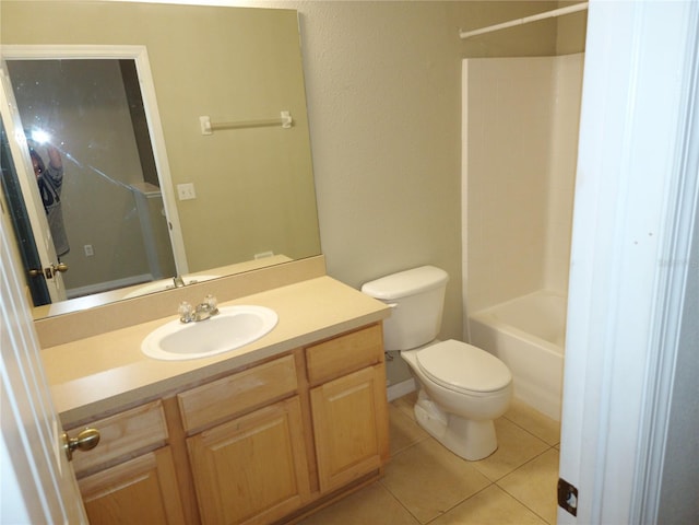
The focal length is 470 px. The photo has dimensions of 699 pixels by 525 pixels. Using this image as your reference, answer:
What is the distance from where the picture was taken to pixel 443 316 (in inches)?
106

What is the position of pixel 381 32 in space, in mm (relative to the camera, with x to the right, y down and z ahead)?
(145, -1036, 2105)

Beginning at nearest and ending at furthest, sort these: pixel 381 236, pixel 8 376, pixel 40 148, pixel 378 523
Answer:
pixel 8 376, pixel 40 148, pixel 378 523, pixel 381 236

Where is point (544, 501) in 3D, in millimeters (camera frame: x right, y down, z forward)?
(788, 964, 1888)

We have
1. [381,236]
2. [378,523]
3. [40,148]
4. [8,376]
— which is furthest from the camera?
[381,236]

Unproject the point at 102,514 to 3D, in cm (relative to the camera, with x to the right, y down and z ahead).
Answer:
(-71, 72, 134)

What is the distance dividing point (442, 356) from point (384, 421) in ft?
1.54

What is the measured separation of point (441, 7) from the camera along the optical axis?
2.24m

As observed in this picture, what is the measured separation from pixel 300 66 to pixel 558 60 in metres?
1.66

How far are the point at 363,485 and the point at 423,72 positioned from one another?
1.92m

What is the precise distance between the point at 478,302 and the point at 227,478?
5.79ft

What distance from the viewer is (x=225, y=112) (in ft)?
6.02

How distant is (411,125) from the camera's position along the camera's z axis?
2.30m

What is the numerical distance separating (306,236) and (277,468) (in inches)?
38.1

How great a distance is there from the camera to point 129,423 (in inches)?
52.4

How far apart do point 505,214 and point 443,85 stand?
848 millimetres

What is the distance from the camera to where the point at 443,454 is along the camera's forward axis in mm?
2203

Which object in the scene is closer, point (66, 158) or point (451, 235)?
point (66, 158)

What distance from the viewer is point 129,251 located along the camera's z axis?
5.65ft

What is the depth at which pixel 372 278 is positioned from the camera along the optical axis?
2381mm

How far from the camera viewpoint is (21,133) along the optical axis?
4.86 ft

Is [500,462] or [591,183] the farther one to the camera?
[500,462]

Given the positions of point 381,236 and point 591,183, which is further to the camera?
point 381,236
